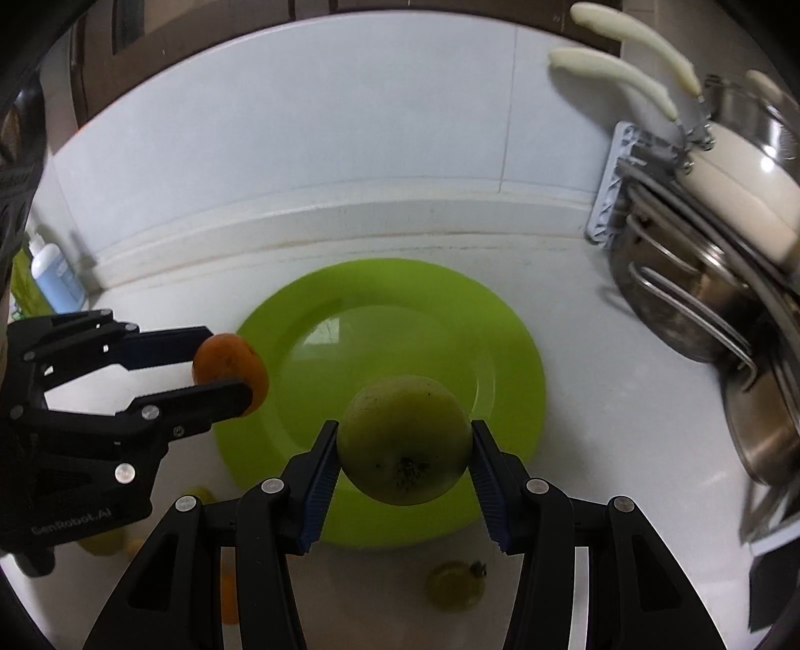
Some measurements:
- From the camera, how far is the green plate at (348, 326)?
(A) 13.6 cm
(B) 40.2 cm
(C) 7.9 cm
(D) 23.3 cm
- D
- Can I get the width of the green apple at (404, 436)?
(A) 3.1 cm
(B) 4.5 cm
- B
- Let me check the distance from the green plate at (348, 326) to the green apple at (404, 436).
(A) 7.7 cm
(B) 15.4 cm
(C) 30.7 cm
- B
